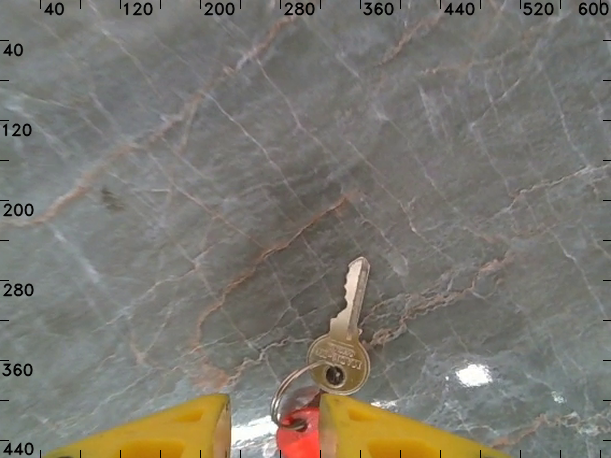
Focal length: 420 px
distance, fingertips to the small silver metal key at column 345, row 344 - 0.034 meters
